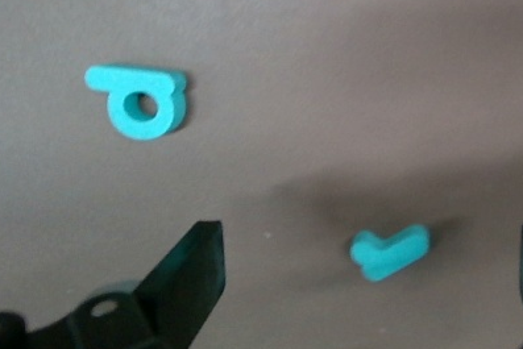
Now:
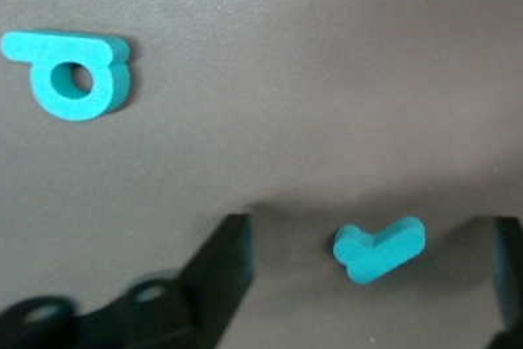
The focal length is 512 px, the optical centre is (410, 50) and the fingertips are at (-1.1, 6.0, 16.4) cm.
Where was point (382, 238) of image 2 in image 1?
[392, 242]
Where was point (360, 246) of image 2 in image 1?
[373, 249]
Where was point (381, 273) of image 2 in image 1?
[391, 272]
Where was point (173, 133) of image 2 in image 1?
[220, 150]
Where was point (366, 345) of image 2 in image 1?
[377, 336]
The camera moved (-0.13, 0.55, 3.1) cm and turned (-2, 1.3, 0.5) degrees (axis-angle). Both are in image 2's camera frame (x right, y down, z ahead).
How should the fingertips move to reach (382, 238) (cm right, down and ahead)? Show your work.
In image 1: (392, 242)
Lens distortion: small
Without the rotation = (392, 242) rotated by (2, -1.3, -0.5) degrees = (382, 222)
Disparity in y = 222 - 238 = -16 px
Pixels from centre = 222 - 50 = 172 px
Depth = (focal length × move down - pixels from centre × move ahead) / disparity = (512 × 0.55 - 172 × 3.1) / (-16) = (281.6 - 533.2) / (-16) = -251.6 / (-16) = 15.7 cm
Right of the camera = (x - centre x) × depth / focal length = (382 - 410) × 15.7 / 512 = -0.9 cm
Down from the camera = (y - centre y) × depth / focal length = (238 - 50) × 15.7 / 512 = 5.8 cm
From the fingertips = (right, down, depth) - fingertips = (-0.9, 5.8, 15.7) - (-1.1, 6.0, 16.4) = (0.2, -0.2, -0.7) cm
Between the fingers? yes
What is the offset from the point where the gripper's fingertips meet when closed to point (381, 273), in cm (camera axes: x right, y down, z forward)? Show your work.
In image 1: (391, 272)
Lens distortion: small
Without the rotation = (391, 272) rotated by (2, -1.3, -0.5) degrees = (382, 251)
Disparity in y = 251 - 273 = -22 px
Pixels from centre = 251 - 50 = 201 px
Depth = (focal length × move down - pixels from centre × move ahead) / disparity = (512 × 0.55 - 201 × 3.1) / (-22) = (281.6 - 623.1) / (-22) = -341.5 / (-22) = 15.5 cm
Right of the camera = (x - centre x) × depth / focal length = (381 - 410) × 15.5 / 512 = -0.9 cm
Down from the camera = (y - centre y) × depth / focal length = (273 - 50) × 15.5 / 512 = 6.8 cm
From the fingertips = (right, down, depth) - fingertips = (-0.9, 6.8, 15.5) - (-1.1, 6.0, 16.4) = (0.2, 0.8, -0.9) cm
Between the fingers? yes
